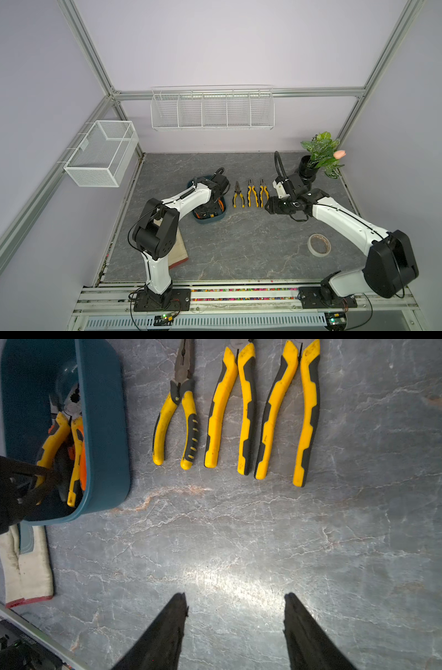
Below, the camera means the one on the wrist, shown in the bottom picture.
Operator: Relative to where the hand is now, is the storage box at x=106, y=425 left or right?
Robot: Left.
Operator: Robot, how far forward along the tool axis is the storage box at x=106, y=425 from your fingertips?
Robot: About 176 mm.
